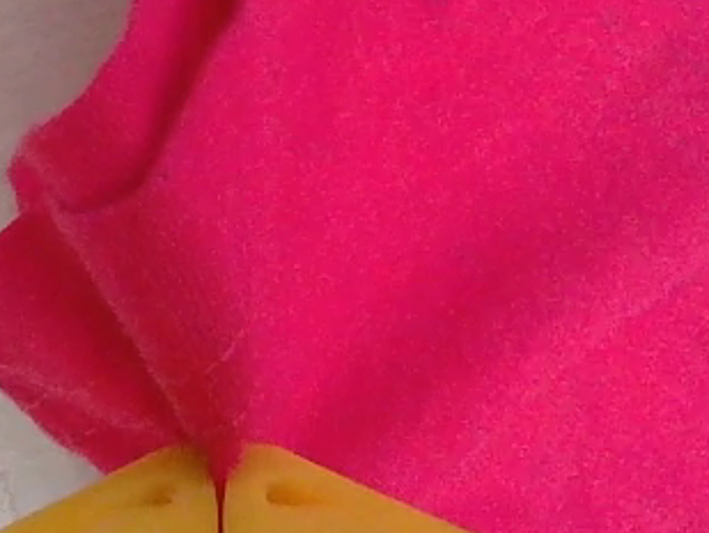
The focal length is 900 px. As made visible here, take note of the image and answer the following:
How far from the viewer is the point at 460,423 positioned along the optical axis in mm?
182

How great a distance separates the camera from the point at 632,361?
208 millimetres

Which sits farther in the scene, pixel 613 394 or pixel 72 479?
pixel 613 394

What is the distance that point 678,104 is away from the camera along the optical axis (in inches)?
7.86

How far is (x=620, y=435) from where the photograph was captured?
8.30 inches

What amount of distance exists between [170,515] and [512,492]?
0.136 metres

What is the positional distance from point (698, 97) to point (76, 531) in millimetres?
170

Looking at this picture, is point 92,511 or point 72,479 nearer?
point 92,511

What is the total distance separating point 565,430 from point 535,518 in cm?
2.0

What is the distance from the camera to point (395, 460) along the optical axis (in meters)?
0.179

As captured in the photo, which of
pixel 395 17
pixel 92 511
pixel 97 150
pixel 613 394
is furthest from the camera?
pixel 613 394

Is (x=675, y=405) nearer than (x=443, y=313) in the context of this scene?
No

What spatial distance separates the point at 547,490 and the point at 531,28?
0.319 feet

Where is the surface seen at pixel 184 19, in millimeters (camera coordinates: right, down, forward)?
(-28, -40, 143)

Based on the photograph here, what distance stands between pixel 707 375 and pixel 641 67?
0.071m

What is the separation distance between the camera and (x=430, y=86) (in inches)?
6.84

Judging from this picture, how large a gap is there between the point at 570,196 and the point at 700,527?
0.089 meters

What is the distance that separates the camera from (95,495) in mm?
79

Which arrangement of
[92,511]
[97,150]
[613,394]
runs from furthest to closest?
[613,394] > [97,150] > [92,511]

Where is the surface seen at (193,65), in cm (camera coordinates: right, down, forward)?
(-2.6, -3.3, 14.3)

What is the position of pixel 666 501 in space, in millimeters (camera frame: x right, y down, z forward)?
(68, 51, 221)

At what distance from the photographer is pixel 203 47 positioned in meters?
0.143

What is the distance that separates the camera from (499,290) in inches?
7.22
